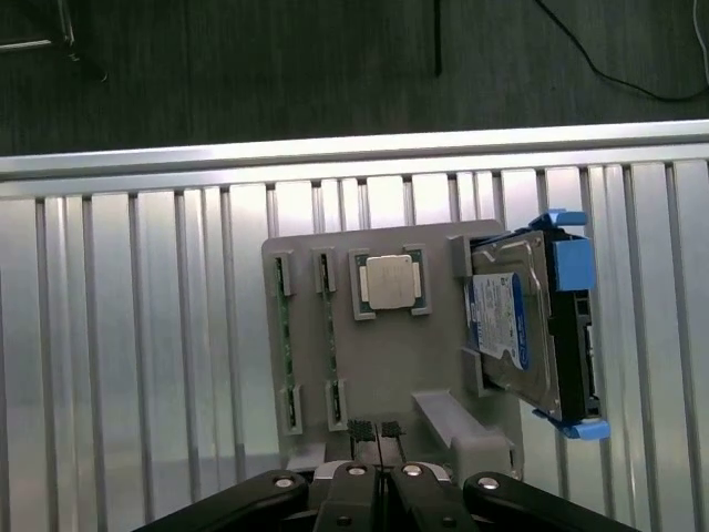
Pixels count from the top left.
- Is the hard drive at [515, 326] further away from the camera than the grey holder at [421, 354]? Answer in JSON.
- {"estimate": false}
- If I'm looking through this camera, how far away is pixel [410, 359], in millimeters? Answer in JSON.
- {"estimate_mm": 370}
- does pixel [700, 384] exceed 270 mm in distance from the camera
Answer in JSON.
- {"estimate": true}
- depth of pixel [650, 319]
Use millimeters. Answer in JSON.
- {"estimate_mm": 387}
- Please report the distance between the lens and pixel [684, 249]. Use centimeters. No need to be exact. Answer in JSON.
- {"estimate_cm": 39}
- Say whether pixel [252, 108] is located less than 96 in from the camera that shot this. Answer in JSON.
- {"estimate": true}
